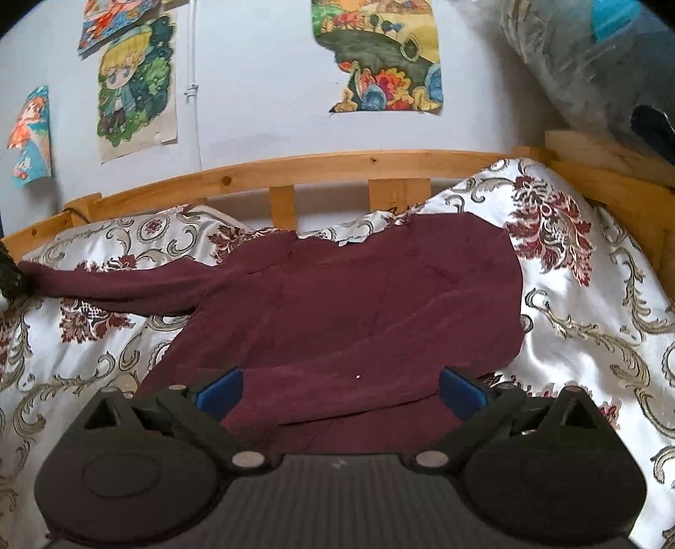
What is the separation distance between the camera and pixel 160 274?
1.412 feet

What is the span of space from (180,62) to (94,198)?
0.387 meters

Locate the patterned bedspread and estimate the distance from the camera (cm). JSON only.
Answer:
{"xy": [591, 321], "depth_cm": 26.1}

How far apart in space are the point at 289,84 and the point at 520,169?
1.552ft

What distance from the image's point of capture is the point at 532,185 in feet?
1.259

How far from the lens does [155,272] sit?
1.427 feet

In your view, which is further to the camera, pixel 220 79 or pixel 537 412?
pixel 220 79

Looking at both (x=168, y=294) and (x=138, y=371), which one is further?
(x=168, y=294)

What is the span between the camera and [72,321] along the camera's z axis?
33.1 cm

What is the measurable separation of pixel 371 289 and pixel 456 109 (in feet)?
1.531

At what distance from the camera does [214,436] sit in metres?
0.063

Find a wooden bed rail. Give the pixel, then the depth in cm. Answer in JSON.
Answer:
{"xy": [295, 169], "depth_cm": 54.8}

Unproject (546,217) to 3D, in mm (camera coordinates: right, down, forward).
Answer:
(281, -104, 351)

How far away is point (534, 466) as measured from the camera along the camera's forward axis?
4.6 centimetres

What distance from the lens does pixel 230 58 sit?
1.654ft

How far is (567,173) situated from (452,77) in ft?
1.003

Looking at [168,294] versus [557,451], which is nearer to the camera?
[557,451]

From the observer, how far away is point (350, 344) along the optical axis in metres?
0.318

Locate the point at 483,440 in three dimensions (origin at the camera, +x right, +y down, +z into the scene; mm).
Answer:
(33, 34, 62)
